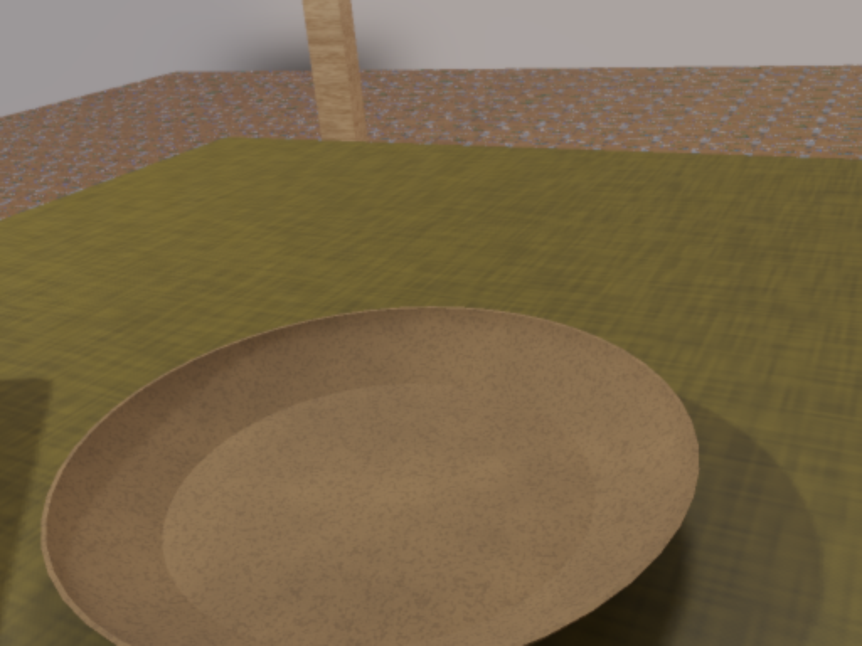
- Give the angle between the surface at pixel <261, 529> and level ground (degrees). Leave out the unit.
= 0
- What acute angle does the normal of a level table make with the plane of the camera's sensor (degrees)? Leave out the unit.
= 25
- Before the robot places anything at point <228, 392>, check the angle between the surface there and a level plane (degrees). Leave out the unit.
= 32
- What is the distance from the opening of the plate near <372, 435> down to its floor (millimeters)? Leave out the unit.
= 20
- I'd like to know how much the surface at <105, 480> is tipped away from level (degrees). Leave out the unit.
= 35
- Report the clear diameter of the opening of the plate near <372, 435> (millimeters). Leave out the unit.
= 190
